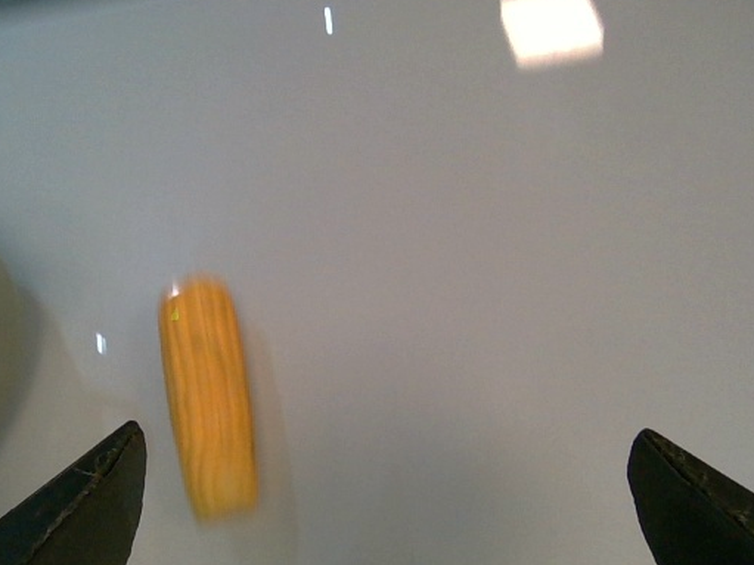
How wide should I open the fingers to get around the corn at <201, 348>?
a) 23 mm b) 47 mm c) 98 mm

b)

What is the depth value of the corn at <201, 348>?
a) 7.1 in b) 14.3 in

b)

